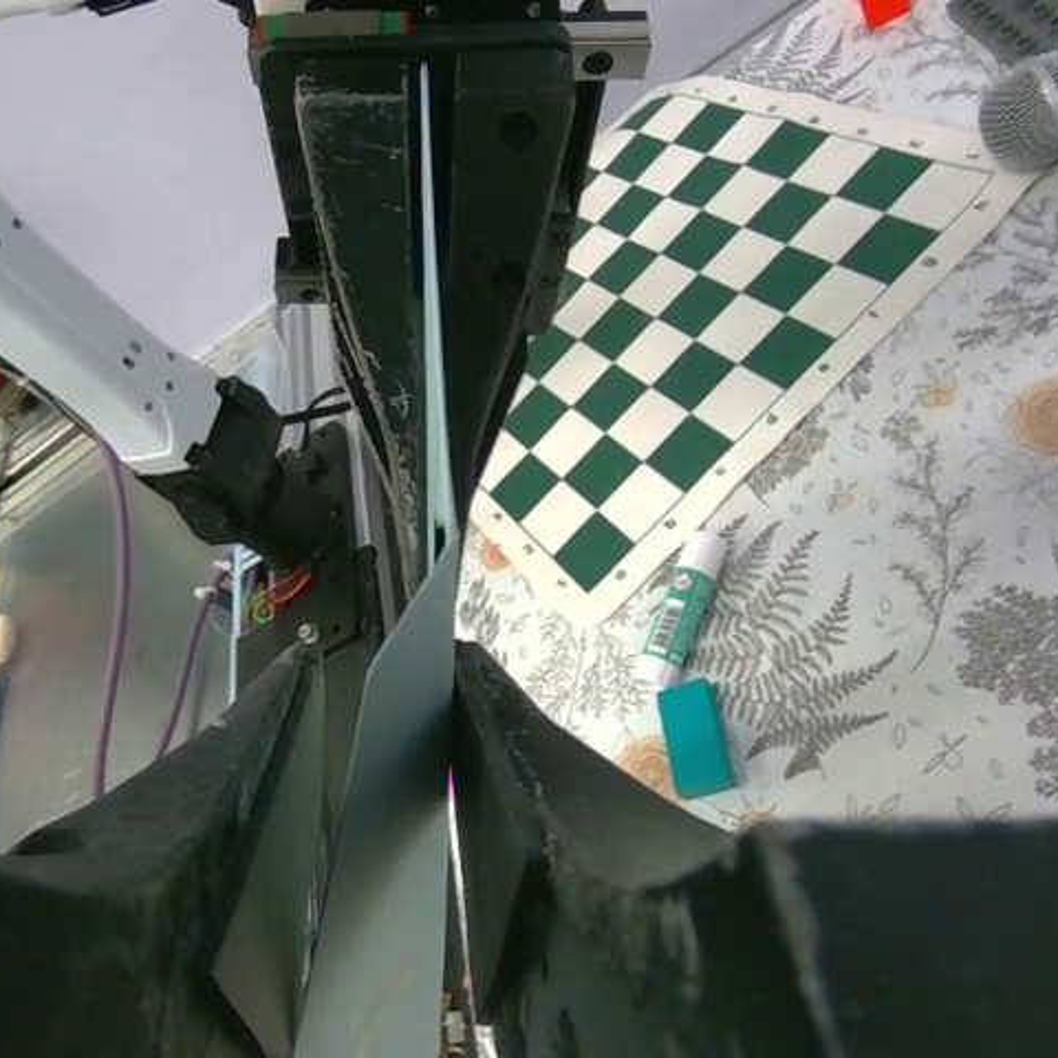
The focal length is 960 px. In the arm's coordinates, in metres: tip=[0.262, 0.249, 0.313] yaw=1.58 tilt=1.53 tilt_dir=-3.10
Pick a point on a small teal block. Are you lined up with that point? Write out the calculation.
Small teal block: at (688, 704)
Spot straight below the gripper: (902, 993)
Gap right in the picture: about -0.052 m
Gap up in the picture: about 0.127 m
Picture right, in the arm's axes = (cos(yaw), sin(yaw)) = (cos(1.58), sin(1.58)) = (-0.009, 1.000)
Picture up, in the arm's axes = (-sin(yaw), cos(yaw)) = (-1.000, -0.009)
Move = gap right * picture right + gap up * picture up = -0.052 * (-0.009, 1.000) + 0.127 * (-1.000, -0.009) = (-0.127, -0.053) m
Goal = tip + move = (0.262, 0.249) + (-0.127, -0.053) = (0.135, 0.196) m
Length of the move = sqrt((-0.127)^2 + (-0.053)^2) = 0.138 m
Lined up (within 0.02 m)? 0.138 >= 0.02, so no
